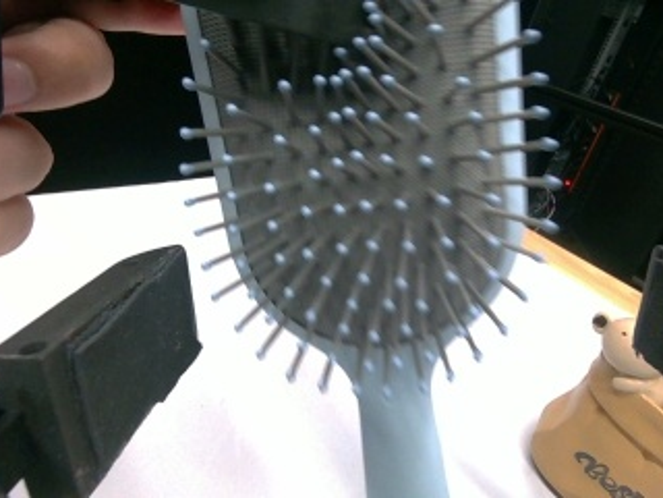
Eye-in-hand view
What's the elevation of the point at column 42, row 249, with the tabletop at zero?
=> Approximately 0.000 m
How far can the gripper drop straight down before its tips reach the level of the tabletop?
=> Approximately 0.141 m
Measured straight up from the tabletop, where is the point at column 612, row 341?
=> Approximately 0.092 m
